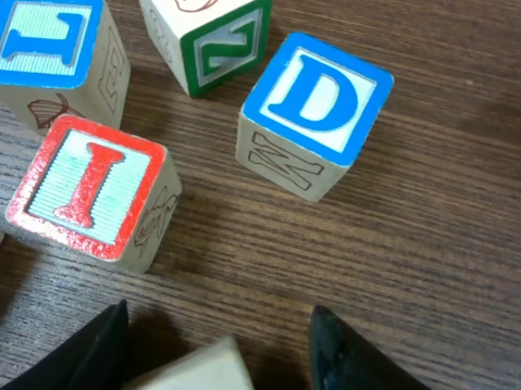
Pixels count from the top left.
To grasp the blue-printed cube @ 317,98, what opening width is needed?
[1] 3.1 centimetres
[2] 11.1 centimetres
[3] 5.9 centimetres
[1]
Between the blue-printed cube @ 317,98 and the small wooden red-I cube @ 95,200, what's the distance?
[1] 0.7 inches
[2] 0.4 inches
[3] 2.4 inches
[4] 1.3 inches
[3]
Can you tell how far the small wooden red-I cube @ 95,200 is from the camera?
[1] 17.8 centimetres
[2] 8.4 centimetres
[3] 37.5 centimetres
[2]
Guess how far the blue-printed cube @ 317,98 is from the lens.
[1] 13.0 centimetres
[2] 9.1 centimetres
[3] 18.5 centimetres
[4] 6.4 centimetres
[2]
